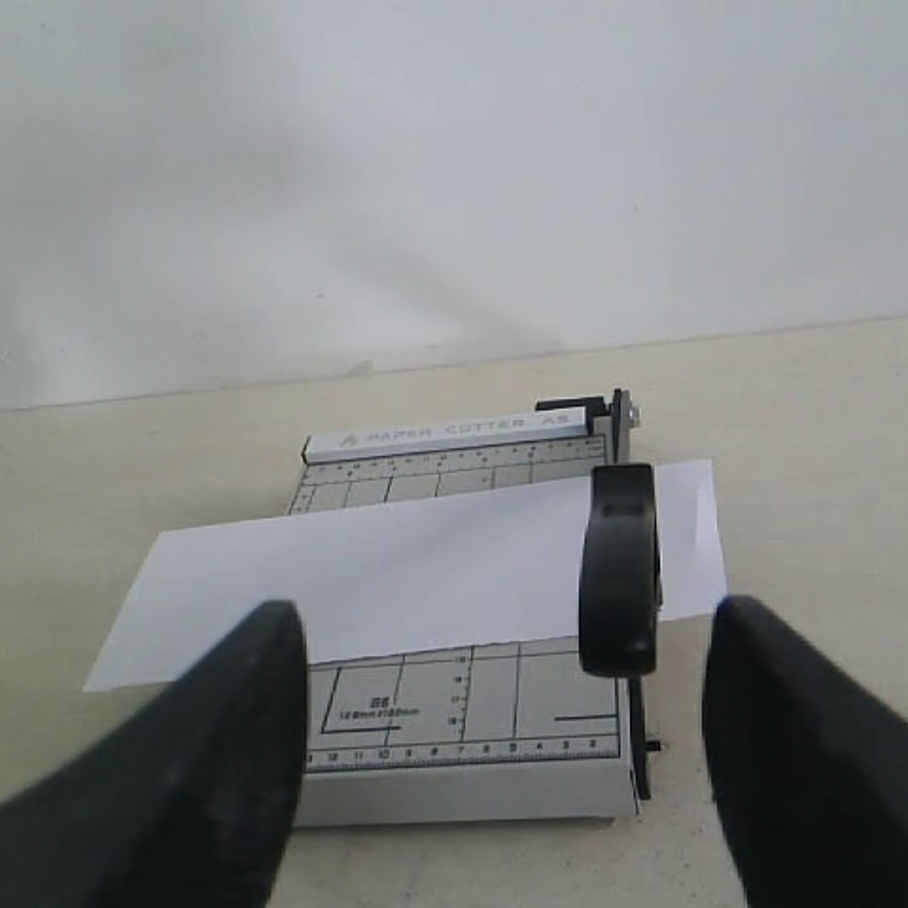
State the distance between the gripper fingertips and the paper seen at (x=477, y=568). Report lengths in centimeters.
31.9 centimetres
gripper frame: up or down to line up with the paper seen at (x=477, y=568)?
down
